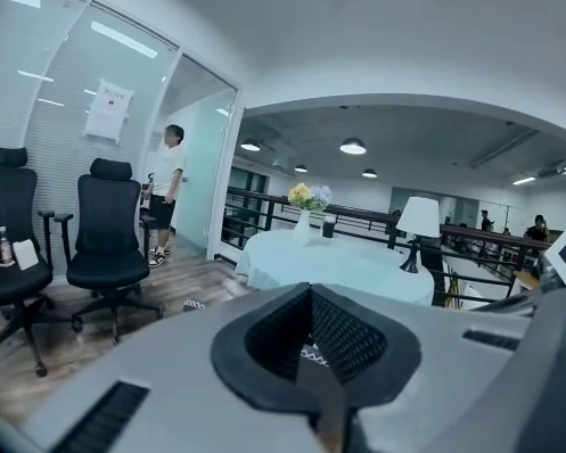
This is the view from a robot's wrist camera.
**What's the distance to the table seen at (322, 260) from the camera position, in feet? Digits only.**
2.5

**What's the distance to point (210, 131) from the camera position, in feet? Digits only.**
7.2

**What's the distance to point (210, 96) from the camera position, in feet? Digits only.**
6.4

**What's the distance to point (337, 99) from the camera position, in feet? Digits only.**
4.9

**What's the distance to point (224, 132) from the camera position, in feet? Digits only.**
6.7

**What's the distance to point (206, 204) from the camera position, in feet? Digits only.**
7.5

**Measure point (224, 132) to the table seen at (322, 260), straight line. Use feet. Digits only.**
6.9

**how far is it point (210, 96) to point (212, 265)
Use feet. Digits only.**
7.6

